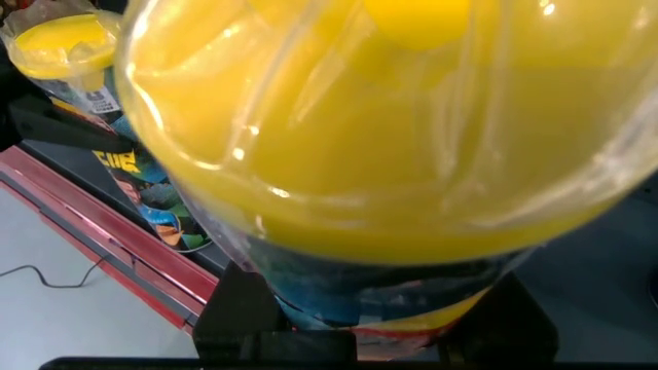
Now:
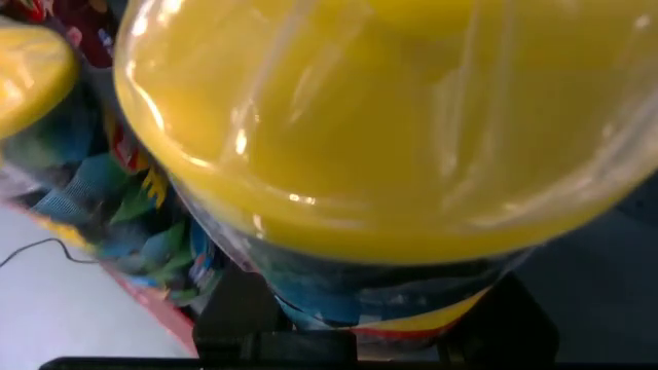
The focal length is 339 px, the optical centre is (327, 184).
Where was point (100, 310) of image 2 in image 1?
[80, 334]
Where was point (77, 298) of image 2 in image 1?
[55, 324]
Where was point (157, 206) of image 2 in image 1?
hidden
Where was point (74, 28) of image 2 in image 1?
hidden
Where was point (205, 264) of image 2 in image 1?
hidden
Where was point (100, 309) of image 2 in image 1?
[80, 333]
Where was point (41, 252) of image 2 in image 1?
[15, 280]
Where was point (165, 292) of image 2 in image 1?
[178, 234]
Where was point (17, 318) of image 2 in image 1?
out of view
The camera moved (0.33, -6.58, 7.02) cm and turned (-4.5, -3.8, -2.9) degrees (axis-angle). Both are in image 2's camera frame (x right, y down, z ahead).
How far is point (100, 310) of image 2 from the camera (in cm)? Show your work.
Match in image 1: (80, 334)
Lens distortion: small
Without the rotation = (80, 334) rotated by (4.5, 3.8, 2.9) degrees = (113, 286)
Shift in y = 286 - 310 = -24 px
Pixels from centre = 286 - 184 = 102 px
Depth = (focal length * move down - pixels from centre * move ahead) / shift = (339 * (-6.58) - 102 * 7.02) / (-24) = (-2230.62 - 716.04) / (-24) = -2946.66 / (-24) = 122.8 cm
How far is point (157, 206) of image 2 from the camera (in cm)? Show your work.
Match in image 1: hidden, so can't triangulate
Estimated depth ~ 18.9 cm
